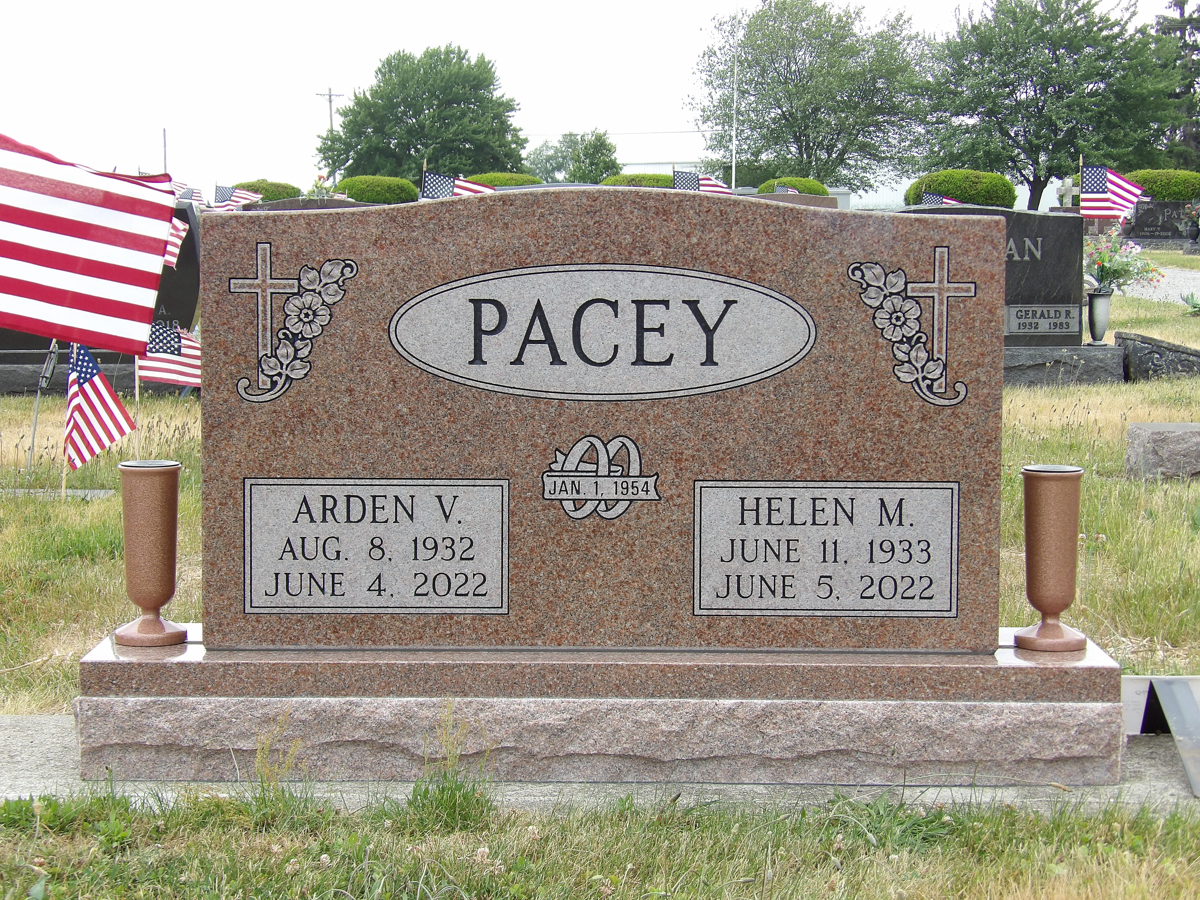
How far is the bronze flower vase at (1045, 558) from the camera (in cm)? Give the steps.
Edge pixels: (1050, 464), (1049, 651)
Real span ~ 25.8 cm
Span in pixels = sqrt((1050 - 1049)**2 + (651 - 464)**2) = 187 px
Focal length ~ 2490 px
Distance from the camera = focal length * real span / span in pixels = 2490 * 25.8 / 187 = 343.5 cm
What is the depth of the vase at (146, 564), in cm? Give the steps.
Edge pixels: (151, 460), (150, 646)
Real span ~ 25.9 cm
Span in pixels = sqrt((151 - 150)**2 + (646 - 460)**2) = 186 px
Distance from the camera = focal length * real span / span in pixels = 2490 * 25.9 / 186 = 346.7 cm
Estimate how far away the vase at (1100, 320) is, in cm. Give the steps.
Edge pixels: (1100, 289), (1095, 345)
Real span ~ 24.3 cm
Span in pixels = sqrt((1100 - 1095)**2 + (345 - 289)**2) = 56 px
Distance from the camera = focal length * real span / span in pixels = 2490 * 24.3 / 56 = 1080.5 cm
